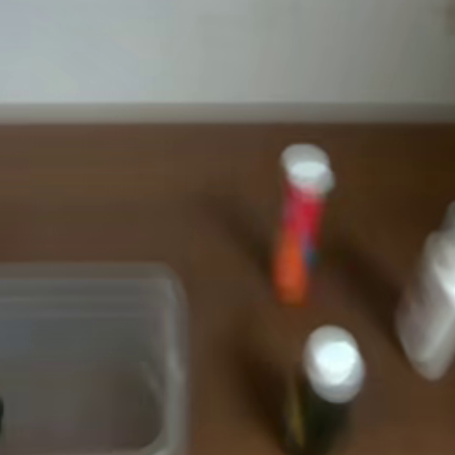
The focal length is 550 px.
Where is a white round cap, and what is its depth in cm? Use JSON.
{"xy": [333, 357], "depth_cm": 32.0}
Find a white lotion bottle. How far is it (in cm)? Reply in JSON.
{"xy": [442, 304], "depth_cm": 39.3}
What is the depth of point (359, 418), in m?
0.410
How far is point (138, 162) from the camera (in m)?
0.614
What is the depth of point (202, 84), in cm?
67.6
